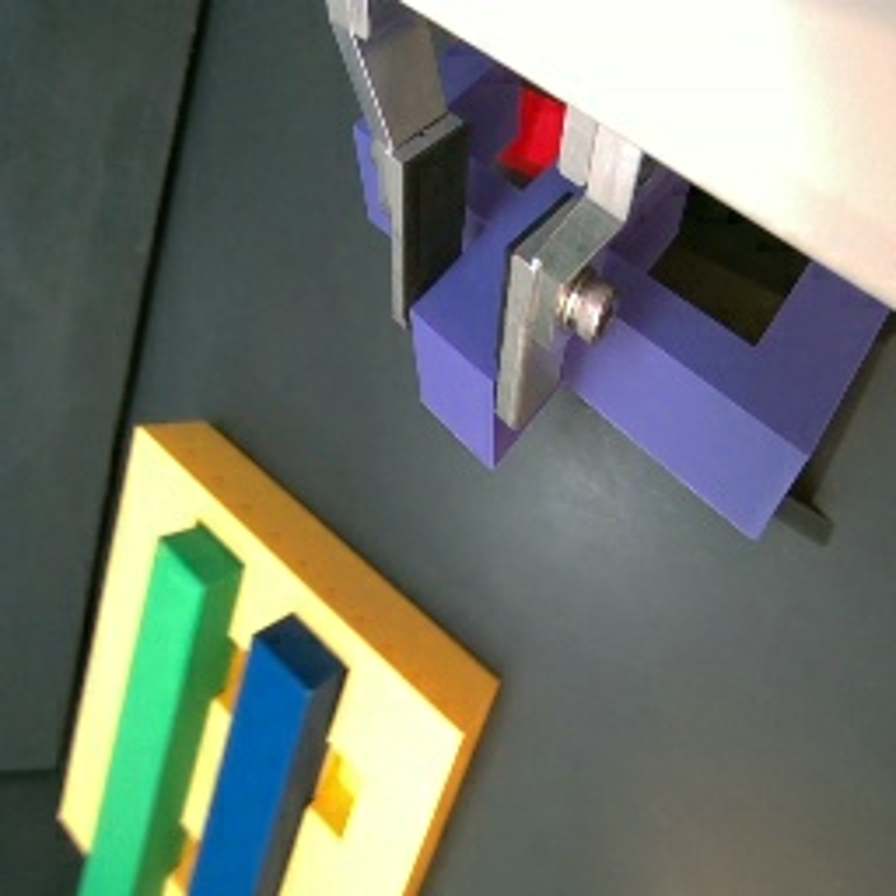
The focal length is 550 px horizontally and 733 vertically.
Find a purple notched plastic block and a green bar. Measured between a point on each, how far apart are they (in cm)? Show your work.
Purple notched plastic block: at (736, 421), depth: about 13.8 cm
Green bar: at (183, 656), depth: about 27.5 cm
Gap across the image: about 22.0 cm
Depth gap = 27.5 - 13.8 = 13.7 cm
Distance = sqrt(gap across the image^2 + depth gap^2) = sqrt(22.0^2 + 13.7^2) = 25.9 cm
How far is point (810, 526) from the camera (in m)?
0.185
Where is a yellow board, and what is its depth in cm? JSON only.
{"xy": [411, 712], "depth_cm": 25.2}
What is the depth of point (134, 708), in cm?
29.4
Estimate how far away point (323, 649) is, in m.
0.266
